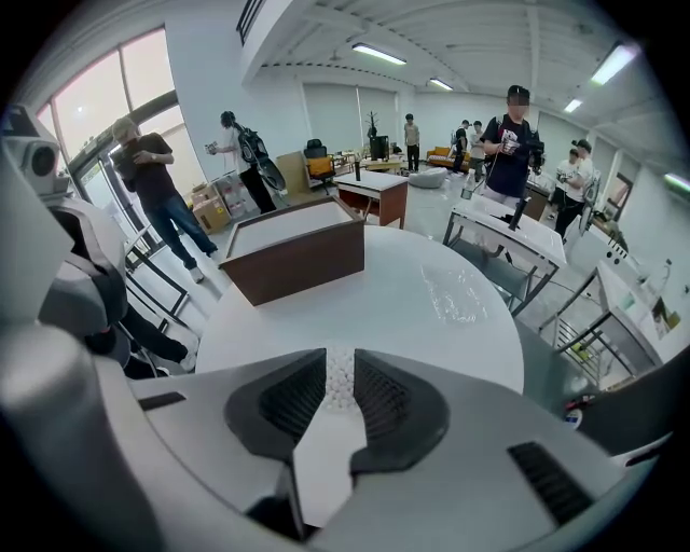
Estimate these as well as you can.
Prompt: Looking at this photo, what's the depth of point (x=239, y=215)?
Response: Around 2.69 metres.

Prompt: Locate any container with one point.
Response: (x=339, y=381)

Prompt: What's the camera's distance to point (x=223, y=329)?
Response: It's roughly 0.23 metres from the lens.

